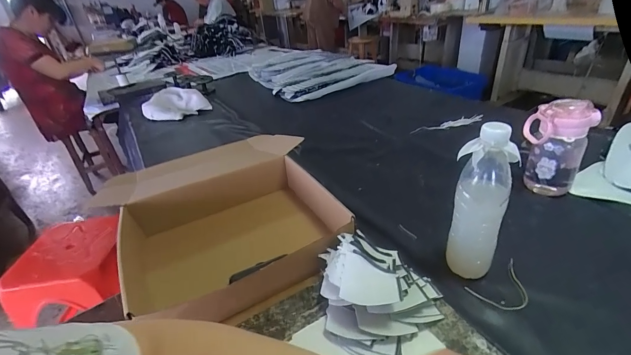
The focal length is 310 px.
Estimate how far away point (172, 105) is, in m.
1.177
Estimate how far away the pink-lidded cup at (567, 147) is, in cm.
59.9
